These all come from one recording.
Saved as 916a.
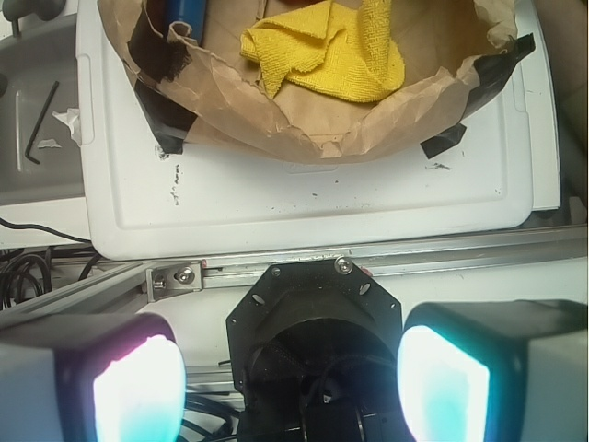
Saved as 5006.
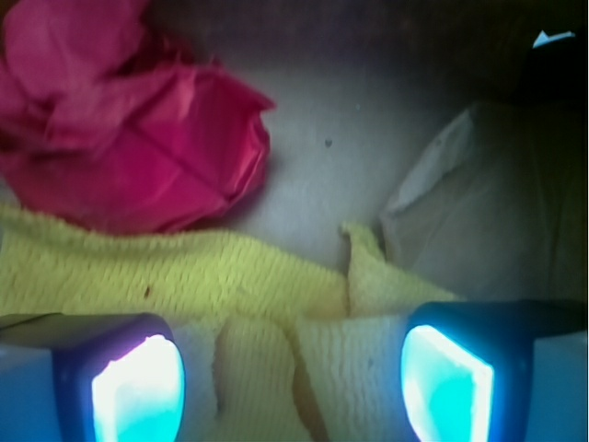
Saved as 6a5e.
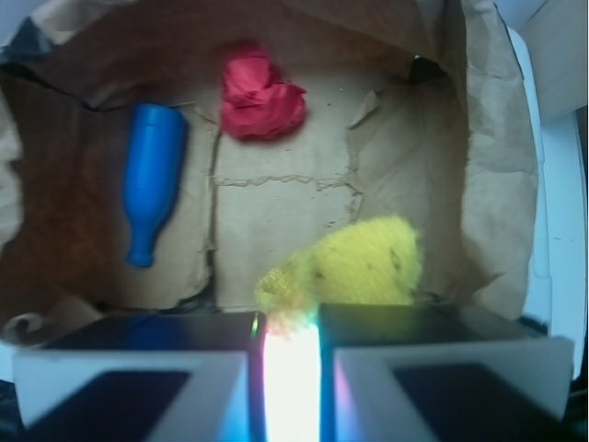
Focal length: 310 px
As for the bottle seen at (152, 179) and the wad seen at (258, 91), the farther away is the bottle.
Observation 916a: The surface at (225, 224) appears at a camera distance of 27.2 cm.
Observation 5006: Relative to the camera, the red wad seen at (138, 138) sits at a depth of 4.5 cm.
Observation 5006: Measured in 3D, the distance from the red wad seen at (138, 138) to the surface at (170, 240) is 4.0 cm.
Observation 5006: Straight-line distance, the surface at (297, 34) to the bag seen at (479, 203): 7.1 cm.
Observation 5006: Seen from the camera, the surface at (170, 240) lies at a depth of 8.1 cm.
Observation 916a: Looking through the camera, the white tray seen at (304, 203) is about 27.5 cm away.
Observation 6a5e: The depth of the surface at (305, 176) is 21.7 cm.
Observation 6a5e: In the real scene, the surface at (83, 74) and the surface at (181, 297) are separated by 17.1 cm, point to point.
